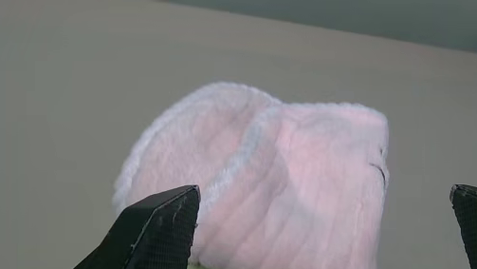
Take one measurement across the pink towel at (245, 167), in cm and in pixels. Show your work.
Physical size ≈ 12.5 cm
Endpoints: (156, 121), (378, 235)
Size in the image = sqrt((378 - 156)^2 + (235 - 121)^2) = 250 px
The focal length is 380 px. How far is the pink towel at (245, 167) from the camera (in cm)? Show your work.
Distance from the camera = focal length * physical size / size in the image = 380 * 12.5 / 250 = 19.0 cm
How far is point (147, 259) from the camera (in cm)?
7.0
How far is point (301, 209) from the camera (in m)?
0.182
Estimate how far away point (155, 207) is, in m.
0.080
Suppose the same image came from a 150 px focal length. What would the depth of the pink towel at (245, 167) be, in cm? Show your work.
Distance from the camera = focal length * physical size / size in the image = 150 * 12.5 / 250 = 7.5 cm
